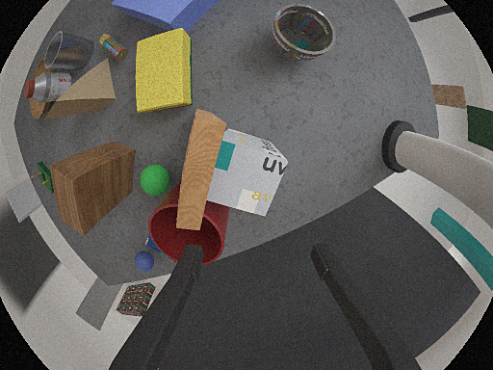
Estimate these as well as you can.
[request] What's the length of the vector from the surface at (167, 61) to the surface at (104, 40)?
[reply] 5.9 inches
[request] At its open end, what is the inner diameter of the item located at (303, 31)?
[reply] 2.4 inches
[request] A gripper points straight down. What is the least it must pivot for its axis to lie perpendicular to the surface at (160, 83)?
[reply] 0°
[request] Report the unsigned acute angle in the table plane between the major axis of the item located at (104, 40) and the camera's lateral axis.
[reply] 46°
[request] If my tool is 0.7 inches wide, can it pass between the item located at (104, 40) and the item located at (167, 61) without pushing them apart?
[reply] yes
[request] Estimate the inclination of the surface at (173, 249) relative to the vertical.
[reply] 0°
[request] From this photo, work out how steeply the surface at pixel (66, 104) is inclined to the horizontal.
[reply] 90°
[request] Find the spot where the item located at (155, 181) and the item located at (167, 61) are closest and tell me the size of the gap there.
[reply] 2.8 inches
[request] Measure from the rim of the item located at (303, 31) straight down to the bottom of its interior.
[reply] 1.8 inches
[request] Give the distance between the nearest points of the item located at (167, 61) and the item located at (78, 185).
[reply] 2.4 inches
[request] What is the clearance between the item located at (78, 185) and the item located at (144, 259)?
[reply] 5.0 inches
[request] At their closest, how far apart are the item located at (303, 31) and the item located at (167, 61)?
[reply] 3.8 inches
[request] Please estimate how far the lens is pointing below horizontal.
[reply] 67°
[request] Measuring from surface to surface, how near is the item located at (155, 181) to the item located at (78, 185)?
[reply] 1.2 inches
